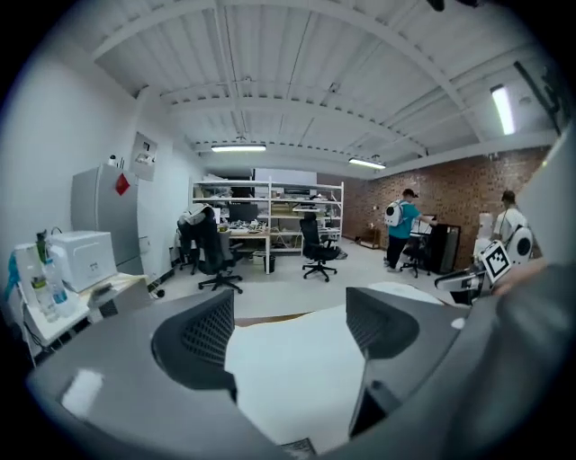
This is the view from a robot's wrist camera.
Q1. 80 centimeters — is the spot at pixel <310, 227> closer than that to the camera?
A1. No.

